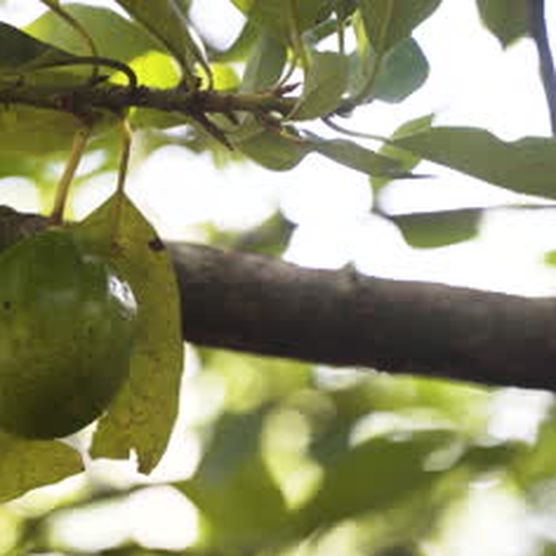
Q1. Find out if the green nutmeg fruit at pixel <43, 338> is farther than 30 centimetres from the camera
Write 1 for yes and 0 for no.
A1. 1

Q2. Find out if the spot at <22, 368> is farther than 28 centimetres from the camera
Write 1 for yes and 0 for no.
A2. 1

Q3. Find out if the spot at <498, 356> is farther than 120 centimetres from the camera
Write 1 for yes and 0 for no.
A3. 0

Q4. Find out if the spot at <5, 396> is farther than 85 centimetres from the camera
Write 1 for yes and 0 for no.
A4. 0

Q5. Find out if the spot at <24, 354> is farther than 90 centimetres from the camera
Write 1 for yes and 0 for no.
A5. 0

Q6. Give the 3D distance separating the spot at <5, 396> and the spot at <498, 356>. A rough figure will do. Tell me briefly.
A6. It's about 23 centimetres.

